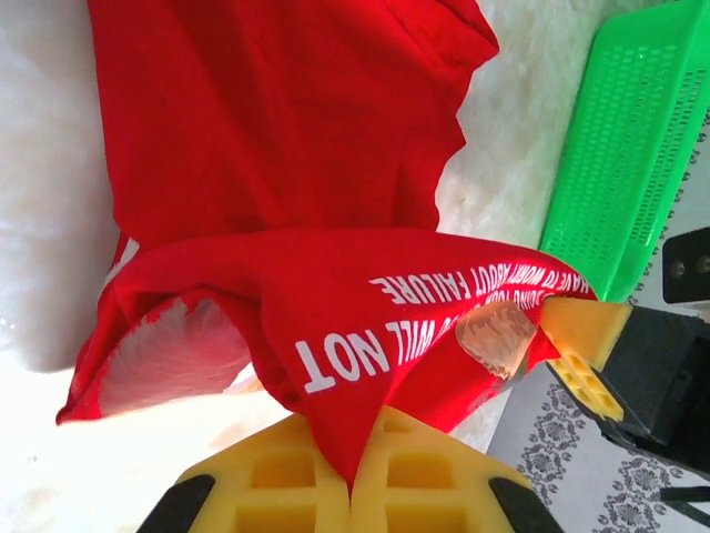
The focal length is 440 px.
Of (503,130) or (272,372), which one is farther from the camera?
(503,130)

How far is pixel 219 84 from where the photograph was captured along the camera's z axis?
0.187 m

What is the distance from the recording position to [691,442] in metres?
0.191

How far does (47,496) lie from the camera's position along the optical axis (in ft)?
0.630

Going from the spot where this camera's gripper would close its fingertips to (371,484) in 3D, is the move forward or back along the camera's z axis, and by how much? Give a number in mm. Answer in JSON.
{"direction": "back", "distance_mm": 32}

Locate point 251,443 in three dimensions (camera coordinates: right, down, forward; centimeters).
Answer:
(-1.6, 2.9, 7.3)

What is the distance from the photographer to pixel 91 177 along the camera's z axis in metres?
0.165

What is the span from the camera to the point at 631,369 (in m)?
0.197

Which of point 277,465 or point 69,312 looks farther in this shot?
point 69,312

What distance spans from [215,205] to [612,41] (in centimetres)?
47.8

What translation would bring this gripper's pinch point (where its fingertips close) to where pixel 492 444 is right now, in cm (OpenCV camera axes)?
(25.7, 27.8, 68.3)

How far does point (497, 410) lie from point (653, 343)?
0.524 metres

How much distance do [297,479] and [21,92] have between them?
15.2 centimetres

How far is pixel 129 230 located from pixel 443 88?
0.222 m

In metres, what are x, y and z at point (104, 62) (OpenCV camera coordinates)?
(-0.086, -0.073, 0.152)

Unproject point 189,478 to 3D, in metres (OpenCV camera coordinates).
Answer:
(-0.023, 0.030, 0.063)

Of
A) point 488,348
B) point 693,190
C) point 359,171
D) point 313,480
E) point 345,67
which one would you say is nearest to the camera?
point 313,480

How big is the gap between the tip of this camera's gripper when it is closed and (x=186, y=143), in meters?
0.138

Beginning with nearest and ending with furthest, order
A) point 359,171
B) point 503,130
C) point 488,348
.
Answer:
point 488,348
point 359,171
point 503,130

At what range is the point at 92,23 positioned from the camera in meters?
0.147

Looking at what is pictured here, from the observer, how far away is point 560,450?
28.01 inches

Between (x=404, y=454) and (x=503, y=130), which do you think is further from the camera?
(x=503, y=130)

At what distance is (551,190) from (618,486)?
47.4cm

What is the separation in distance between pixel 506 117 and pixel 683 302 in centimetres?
22.0

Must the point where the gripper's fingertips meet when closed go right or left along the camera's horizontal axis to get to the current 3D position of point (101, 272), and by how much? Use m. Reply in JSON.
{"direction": "left", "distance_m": 0.102}

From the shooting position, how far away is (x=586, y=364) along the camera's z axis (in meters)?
0.203

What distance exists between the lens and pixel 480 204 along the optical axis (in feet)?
1.338
